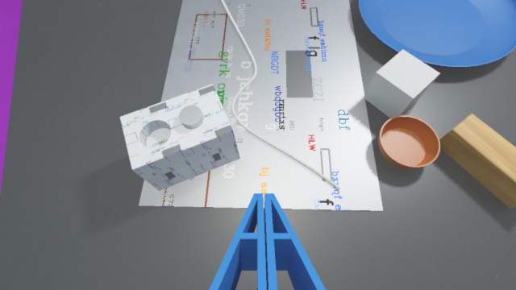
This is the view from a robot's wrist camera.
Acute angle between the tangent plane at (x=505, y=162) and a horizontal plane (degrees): 0°
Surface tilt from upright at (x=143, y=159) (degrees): 89°
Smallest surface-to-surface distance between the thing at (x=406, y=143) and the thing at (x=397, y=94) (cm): 0.5 cm
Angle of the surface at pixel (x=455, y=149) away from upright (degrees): 0°
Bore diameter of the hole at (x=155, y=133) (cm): 3.2 cm
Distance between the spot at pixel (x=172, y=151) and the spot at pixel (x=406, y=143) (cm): 27.2 cm
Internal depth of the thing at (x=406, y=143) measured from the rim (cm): 1.9 cm
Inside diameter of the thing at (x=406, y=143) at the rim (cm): 6.3 cm
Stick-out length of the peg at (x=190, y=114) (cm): 0.9 cm
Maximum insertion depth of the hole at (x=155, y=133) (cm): 1.7 cm
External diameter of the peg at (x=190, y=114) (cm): 2.3 cm
